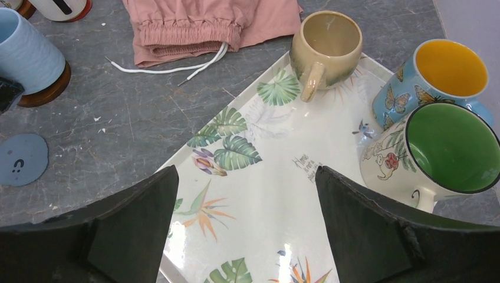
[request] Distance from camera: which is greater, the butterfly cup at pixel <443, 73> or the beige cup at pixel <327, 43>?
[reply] The beige cup.
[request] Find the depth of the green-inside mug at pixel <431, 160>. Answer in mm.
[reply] 349 mm.
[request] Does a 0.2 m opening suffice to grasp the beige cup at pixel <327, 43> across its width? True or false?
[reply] True.
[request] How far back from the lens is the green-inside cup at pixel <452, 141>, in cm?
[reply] 30.8 cm.
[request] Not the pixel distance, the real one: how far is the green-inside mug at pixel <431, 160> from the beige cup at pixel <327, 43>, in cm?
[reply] 22.6 cm.
